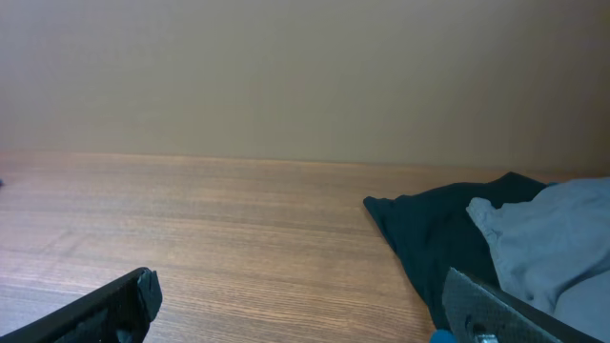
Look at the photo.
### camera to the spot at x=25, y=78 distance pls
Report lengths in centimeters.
66.2 cm

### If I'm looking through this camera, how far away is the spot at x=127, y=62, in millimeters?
608 mm

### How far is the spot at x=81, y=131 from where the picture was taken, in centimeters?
70.1 cm

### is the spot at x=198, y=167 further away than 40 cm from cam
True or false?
true

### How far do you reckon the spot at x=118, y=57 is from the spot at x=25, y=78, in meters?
0.243 m

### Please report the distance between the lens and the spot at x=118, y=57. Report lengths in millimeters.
607 mm

